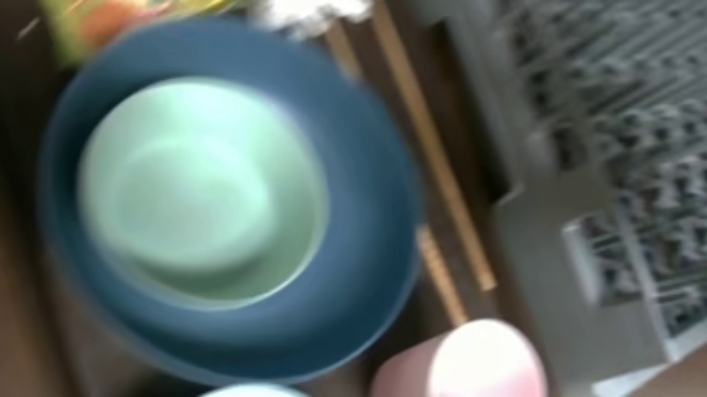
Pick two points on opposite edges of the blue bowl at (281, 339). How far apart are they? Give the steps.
True span: about 19.6 cm
Opposite edges: (94, 62), (372, 341)
Span in the image = sqrt((372 - 94)^2 + (341 - 62)^2) = 394 px
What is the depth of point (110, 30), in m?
0.33
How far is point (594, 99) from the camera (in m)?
0.54
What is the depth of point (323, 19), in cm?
39.5
